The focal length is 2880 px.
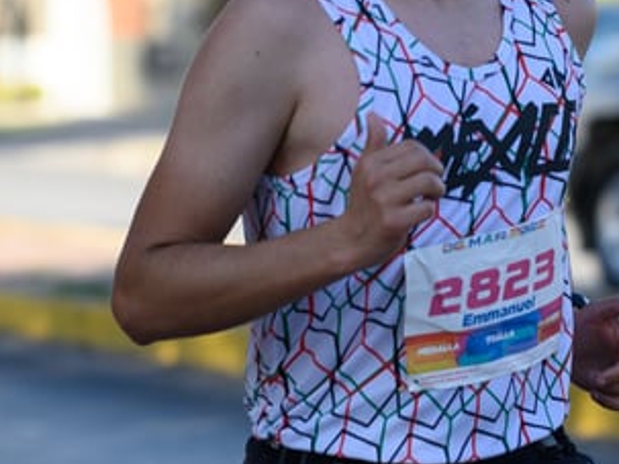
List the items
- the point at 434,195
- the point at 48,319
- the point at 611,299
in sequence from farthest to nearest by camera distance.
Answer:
the point at 48,319, the point at 611,299, the point at 434,195

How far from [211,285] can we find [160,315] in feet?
0.38

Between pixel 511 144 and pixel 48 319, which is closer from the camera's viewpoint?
pixel 511 144

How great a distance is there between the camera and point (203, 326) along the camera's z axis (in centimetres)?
354

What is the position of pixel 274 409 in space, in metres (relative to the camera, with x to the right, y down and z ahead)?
(-0.04, 0.23, 3.69)

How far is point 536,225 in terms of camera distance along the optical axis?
12.1 feet

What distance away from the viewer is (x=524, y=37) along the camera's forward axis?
376 centimetres

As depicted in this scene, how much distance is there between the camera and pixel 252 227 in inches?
147

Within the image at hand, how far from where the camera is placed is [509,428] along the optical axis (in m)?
3.68

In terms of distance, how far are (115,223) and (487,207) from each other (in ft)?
52.0

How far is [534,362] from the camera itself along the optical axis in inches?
146

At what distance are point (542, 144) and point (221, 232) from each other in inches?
17.2

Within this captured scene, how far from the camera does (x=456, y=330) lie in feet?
11.8

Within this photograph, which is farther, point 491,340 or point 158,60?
point 158,60

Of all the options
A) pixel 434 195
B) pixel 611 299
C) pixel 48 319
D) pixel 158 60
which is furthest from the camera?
pixel 158 60

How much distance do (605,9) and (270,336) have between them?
58.3 feet

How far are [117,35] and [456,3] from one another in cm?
3617

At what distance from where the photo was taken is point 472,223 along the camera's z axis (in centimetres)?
361

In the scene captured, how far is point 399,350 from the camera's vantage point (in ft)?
11.8

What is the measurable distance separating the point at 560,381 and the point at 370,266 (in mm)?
487

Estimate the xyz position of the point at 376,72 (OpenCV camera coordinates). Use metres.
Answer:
(0.08, -0.20, 3.59)

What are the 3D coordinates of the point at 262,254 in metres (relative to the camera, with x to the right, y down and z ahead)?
(-0.06, 0.03, 3.44)
